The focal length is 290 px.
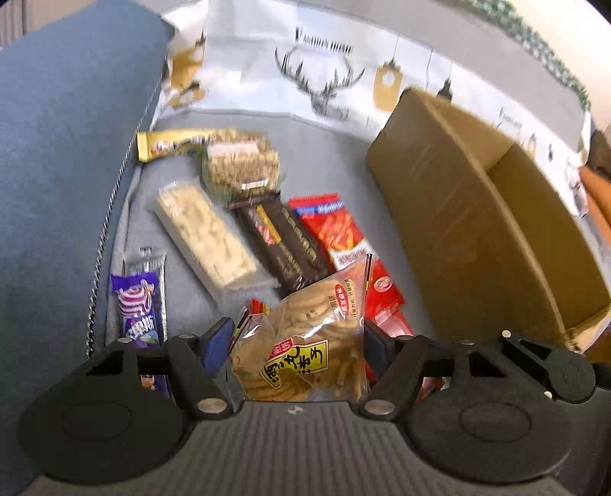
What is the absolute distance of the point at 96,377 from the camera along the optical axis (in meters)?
0.061

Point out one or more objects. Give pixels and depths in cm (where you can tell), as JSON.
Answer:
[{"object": "grain cake", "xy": [240, 160], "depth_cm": 26.9}, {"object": "blue cushion", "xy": [57, 172]}, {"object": "long red packet", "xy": [344, 236], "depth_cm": 28.0}, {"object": "yellow bar", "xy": [172, 143], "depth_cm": 26.4}, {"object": "purple packet", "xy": [139, 306], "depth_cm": 16.7}, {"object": "dark bar", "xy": [283, 240], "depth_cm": 24.7}]

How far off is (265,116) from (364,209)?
0.621ft

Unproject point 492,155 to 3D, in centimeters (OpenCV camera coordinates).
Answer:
(35.3, -18.2, 40.3)

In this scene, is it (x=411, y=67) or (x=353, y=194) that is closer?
(x=353, y=194)

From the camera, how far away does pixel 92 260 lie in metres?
0.153

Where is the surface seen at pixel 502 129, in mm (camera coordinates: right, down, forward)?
(597, -367, 606)

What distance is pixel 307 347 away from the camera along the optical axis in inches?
4.83

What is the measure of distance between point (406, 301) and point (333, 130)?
273mm

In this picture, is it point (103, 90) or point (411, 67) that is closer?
point (103, 90)

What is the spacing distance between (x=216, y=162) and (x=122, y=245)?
11.9 cm

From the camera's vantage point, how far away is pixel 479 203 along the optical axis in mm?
207

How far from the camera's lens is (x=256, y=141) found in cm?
29.1

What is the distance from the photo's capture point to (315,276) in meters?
0.236

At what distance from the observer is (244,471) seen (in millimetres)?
40

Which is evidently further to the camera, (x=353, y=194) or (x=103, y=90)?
(x=353, y=194)

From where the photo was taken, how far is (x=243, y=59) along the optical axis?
1.331 ft

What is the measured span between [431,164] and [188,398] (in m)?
0.295
